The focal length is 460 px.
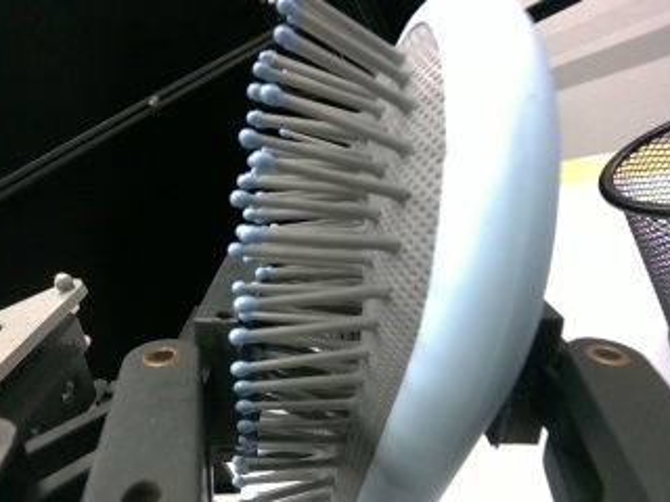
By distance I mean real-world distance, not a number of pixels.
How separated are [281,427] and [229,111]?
4.547ft

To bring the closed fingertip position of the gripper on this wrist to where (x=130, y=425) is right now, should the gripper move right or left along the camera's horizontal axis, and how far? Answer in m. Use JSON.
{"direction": "left", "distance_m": 0.031}

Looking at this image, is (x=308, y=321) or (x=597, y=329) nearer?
(x=308, y=321)

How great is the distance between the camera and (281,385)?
78mm

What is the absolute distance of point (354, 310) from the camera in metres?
0.08

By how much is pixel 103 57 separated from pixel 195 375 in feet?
4.48

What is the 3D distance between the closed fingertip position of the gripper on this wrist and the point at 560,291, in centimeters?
24.6

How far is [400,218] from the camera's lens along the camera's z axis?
0.07 m

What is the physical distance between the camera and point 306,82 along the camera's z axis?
0.266ft

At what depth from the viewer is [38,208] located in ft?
3.75

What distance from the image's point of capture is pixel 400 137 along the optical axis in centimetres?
7.0

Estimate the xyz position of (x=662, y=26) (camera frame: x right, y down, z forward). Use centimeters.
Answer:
(81.3, -56.0, 115.0)

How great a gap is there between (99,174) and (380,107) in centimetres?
130.5

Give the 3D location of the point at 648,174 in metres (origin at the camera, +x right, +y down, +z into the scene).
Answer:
(0.141, -0.034, 0.208)

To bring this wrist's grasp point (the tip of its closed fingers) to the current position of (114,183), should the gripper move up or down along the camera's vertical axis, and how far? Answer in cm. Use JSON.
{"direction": "up", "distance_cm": 19.2}

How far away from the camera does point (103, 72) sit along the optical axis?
118.0 cm

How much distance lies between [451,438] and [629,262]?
11.53 inches

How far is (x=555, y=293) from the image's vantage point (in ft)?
1.02

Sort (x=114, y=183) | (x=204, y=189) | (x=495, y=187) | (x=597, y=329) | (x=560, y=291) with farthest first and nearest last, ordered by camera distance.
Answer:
(x=204, y=189), (x=114, y=183), (x=560, y=291), (x=597, y=329), (x=495, y=187)

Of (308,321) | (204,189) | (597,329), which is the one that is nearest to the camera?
(308,321)

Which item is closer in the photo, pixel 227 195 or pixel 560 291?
pixel 560 291

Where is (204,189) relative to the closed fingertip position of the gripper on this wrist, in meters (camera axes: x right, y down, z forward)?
(-0.393, -0.190, 1.225)

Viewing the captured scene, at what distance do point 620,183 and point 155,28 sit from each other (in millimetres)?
1334

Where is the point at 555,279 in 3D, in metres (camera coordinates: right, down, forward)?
(0.154, 0.020, 0.323)

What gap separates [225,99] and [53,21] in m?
0.47

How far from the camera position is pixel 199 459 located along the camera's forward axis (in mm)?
53

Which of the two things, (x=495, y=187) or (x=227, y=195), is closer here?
(x=495, y=187)
